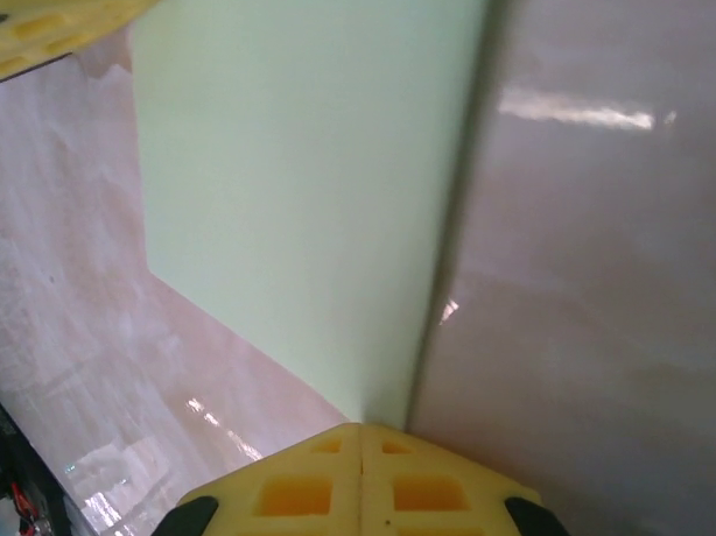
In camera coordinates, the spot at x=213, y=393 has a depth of 129 millimeters.
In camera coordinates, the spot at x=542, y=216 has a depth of 62 millimeters.
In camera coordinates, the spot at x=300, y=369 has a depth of 102 millimeters.
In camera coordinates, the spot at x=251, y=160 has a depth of 95 millimeters.
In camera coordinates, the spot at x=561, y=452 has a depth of 68 millimeters.
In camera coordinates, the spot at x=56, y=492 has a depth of 305 millimeters.
